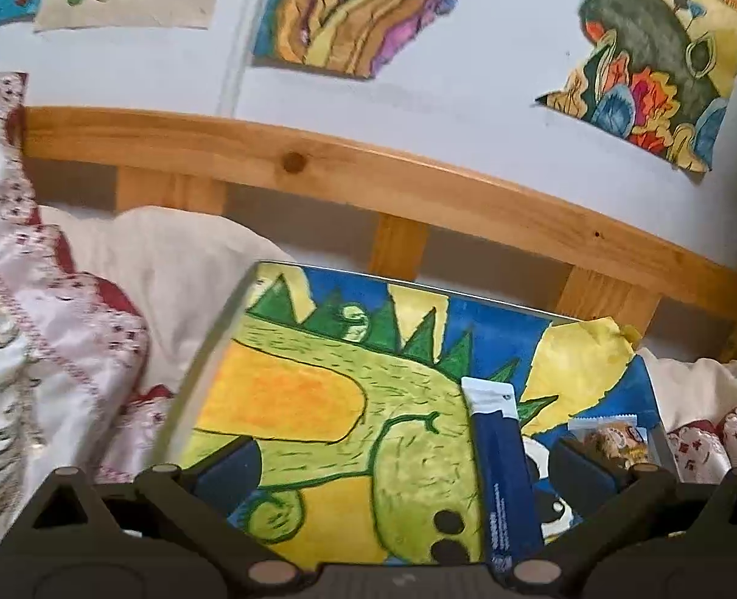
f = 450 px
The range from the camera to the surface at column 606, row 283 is four hundred five millimetres.
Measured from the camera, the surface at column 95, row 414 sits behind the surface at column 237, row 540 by one hundred seventy-six millimetres.
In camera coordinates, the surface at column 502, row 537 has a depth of two hundred forty-one millimetres.
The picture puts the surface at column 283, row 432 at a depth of two hundred ninety-seven millimetres.
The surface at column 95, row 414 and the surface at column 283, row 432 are one hundred thirty millimetres apart.
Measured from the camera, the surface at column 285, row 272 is three hundred ninety-four millimetres away.
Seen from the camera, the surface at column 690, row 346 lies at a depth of four hundred thirty-seven millimetres.
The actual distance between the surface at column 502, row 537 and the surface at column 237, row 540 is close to two hundred thirty millimetres.
